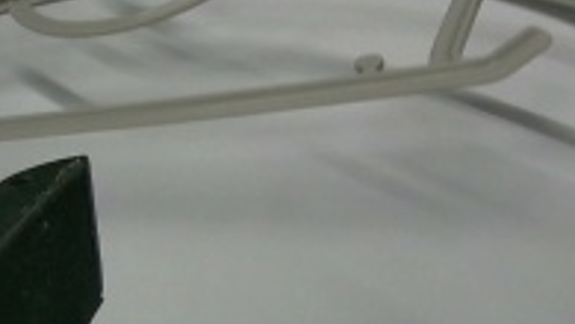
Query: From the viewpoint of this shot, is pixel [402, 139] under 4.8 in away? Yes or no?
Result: No.
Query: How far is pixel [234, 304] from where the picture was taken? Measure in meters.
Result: 0.216 m.
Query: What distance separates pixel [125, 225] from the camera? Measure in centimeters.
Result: 24.7 cm.
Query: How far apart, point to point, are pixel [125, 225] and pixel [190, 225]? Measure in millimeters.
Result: 26 mm.
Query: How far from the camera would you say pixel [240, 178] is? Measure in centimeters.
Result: 25.5 cm.
